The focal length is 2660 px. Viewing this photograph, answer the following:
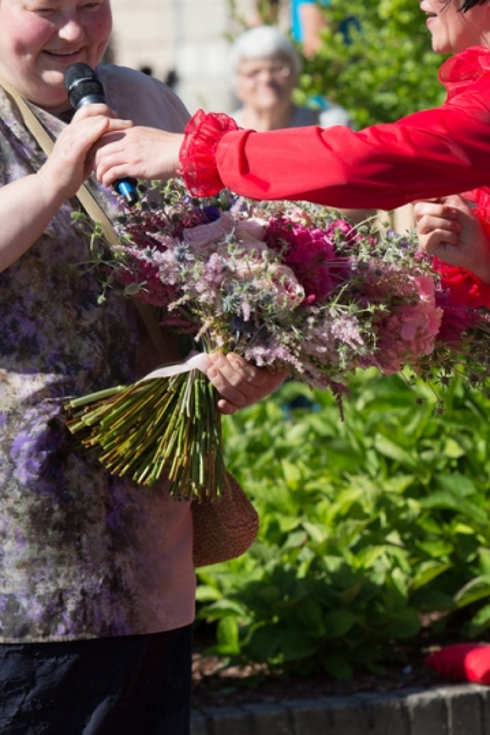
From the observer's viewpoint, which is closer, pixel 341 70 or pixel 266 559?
pixel 266 559

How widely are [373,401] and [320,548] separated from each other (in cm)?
99

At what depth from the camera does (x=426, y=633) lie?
7.60 metres

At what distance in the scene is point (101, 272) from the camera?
13.5ft

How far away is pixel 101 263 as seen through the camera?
4.06 meters

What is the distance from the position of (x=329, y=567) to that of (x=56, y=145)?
3.64 meters

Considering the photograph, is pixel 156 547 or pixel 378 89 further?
pixel 378 89

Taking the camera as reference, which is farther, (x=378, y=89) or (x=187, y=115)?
(x=378, y=89)

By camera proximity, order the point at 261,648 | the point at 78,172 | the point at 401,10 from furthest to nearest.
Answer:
the point at 401,10, the point at 261,648, the point at 78,172

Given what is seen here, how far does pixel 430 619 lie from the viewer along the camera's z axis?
300 inches

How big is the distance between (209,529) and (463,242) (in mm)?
632

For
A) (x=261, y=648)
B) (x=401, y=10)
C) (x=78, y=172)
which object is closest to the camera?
(x=78, y=172)

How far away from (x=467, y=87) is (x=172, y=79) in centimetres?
1955

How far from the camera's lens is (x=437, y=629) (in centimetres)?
760

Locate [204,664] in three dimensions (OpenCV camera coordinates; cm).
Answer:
(-11, 83, 751)

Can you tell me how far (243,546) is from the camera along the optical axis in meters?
4.38

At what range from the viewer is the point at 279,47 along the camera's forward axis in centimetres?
953

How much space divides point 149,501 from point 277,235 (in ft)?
1.57

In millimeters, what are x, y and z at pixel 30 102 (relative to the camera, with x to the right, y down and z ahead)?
(-338, -417, 4174)

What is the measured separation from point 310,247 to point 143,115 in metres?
0.40

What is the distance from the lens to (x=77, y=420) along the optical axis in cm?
402

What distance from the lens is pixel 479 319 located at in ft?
14.3

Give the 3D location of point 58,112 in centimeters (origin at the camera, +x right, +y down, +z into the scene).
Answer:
(-30, -40, 421)
